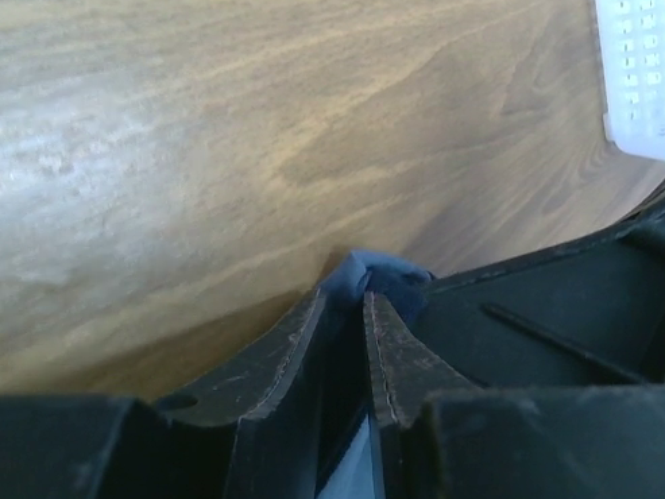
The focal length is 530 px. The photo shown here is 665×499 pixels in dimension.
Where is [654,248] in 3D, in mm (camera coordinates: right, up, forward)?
(85, 0, 133)

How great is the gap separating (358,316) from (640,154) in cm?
26.7

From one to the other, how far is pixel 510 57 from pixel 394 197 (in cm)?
10.9

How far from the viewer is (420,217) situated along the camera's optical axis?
19.0cm

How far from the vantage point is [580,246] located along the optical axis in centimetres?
13.6

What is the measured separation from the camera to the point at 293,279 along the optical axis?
14.8cm

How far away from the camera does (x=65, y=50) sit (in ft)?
0.34

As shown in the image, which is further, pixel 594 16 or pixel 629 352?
pixel 594 16

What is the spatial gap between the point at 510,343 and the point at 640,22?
0.25 metres

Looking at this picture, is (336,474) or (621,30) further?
(621,30)

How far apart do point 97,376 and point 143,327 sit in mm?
13

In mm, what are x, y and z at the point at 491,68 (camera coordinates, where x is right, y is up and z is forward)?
(69, 79, 224)

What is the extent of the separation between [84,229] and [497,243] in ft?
0.57

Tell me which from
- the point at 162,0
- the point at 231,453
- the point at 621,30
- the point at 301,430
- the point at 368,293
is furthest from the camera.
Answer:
the point at 621,30

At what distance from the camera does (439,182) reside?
0.20 metres

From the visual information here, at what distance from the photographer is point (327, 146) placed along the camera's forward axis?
15.6 centimetres

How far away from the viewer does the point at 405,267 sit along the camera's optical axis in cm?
16.6

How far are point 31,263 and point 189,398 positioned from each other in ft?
0.16

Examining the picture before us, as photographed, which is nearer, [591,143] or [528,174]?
[528,174]

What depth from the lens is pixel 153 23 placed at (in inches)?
4.59

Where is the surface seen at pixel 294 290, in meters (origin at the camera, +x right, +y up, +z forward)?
(-0.010, -0.011, 0.149)

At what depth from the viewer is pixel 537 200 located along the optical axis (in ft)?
0.85

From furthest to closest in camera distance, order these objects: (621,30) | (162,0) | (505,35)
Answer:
(621,30) > (505,35) > (162,0)
